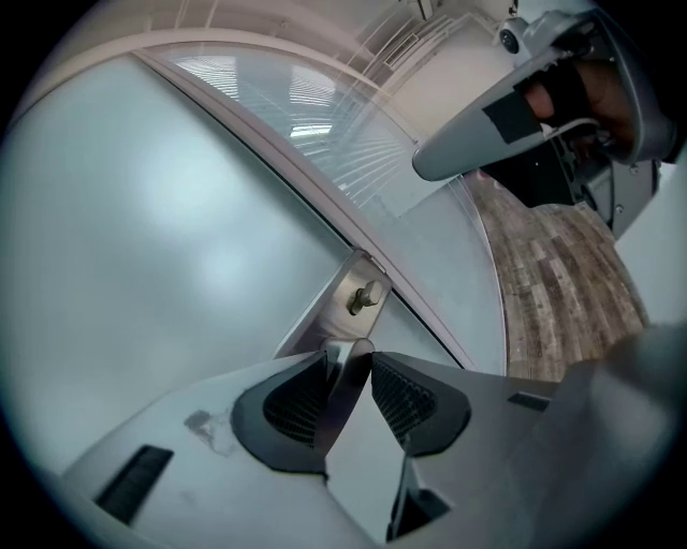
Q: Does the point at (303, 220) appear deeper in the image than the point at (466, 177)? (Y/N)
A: N.
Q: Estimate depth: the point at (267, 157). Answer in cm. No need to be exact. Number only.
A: 18
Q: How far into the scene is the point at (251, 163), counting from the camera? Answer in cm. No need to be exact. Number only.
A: 18
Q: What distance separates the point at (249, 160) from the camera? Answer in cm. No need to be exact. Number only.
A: 18
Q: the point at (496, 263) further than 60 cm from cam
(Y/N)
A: Y.
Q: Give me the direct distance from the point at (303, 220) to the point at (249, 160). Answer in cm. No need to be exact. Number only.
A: 12
